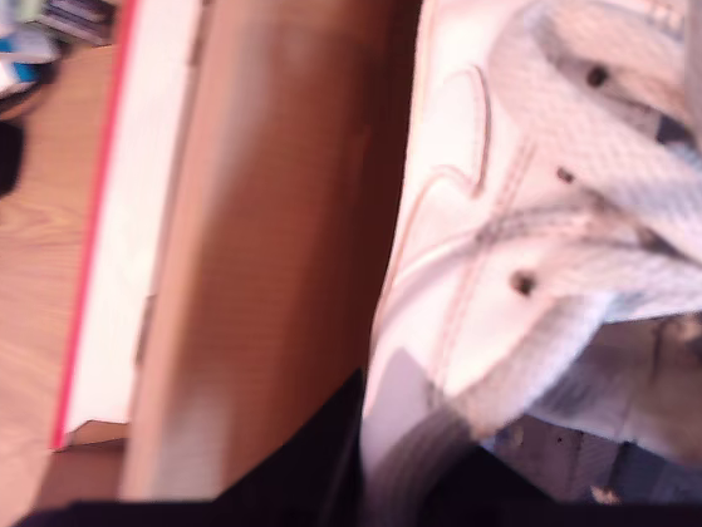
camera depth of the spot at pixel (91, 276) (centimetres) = 33.6
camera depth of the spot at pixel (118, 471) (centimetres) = 34.1
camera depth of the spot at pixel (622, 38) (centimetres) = 8.5
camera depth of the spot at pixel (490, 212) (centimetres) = 9.1
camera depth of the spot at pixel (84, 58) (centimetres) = 44.7
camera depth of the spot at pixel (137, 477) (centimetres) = 16.9
